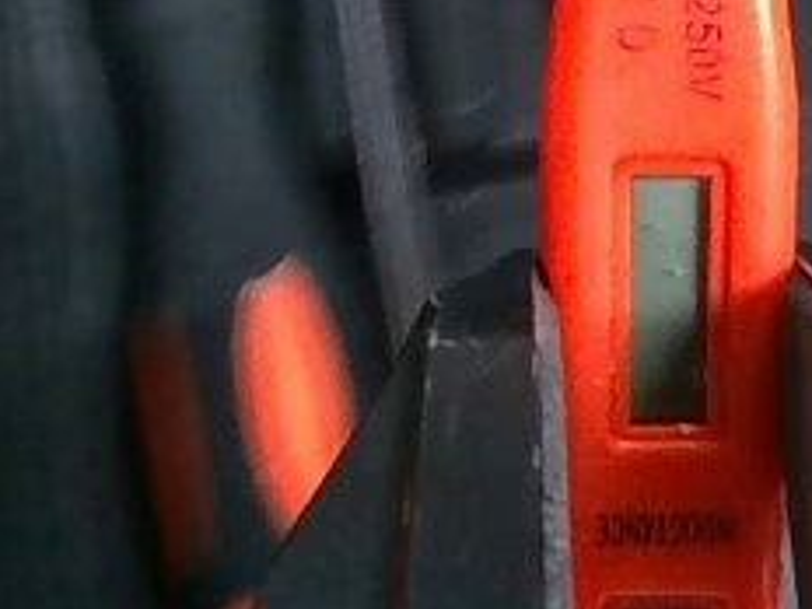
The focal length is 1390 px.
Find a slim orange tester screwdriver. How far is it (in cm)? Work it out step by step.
Location: (663, 43)
Edges: (544, 143), (799, 143)
Apparent span = 799 - 544 = 255 px
True span: about 1.6 cm
Distance from the camera = focal length * true span / apparent span = 1390 * 1.6 / 255 = 8.7 cm
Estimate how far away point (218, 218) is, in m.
0.15
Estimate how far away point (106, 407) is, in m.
0.15
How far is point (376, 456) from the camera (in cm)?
7.5
